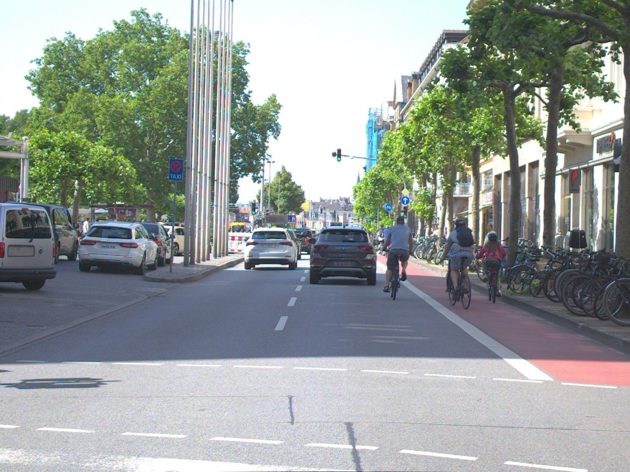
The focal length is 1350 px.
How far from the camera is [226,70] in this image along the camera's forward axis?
5176cm

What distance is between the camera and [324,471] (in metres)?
8.26

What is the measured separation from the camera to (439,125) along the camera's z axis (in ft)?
156

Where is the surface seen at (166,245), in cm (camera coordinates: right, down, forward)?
(-450, 28, 4099)

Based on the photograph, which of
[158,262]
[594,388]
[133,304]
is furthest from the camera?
[158,262]

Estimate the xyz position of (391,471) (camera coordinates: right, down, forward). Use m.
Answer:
(0.47, 1.43, 8.25)

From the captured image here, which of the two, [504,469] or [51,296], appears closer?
[504,469]

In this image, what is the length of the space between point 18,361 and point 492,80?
2350cm

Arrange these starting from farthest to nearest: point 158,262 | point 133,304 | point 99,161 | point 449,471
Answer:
point 99,161 > point 158,262 > point 133,304 > point 449,471

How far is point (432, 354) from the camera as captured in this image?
16.2 meters

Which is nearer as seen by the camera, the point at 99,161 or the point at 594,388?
the point at 594,388

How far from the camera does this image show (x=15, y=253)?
2725 cm

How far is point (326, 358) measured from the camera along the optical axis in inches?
609

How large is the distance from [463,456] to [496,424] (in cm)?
160

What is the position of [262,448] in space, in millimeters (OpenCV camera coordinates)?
(-355, 1437, 9194)

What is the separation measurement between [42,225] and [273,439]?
19.2 meters

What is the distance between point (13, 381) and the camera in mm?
13411

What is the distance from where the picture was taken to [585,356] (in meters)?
16.7

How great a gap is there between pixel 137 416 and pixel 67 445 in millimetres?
1551

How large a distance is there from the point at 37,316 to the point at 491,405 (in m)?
11.9

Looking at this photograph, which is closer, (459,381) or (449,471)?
(449,471)

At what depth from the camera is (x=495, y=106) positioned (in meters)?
41.0

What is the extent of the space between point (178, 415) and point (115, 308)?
1382 centimetres
